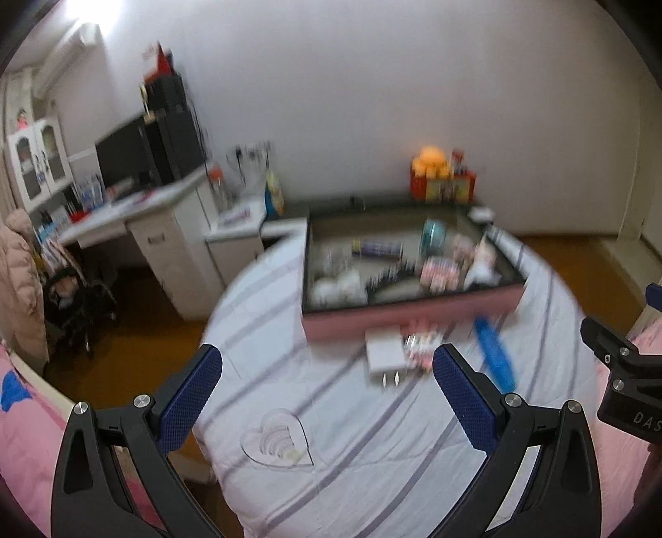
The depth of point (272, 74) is 981 millimetres.
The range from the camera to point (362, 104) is 1081 millimetres.
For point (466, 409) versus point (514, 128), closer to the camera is point (466, 409).
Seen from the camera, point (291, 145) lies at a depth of 1231 millimetres.
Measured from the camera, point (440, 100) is 1026 millimetres away.
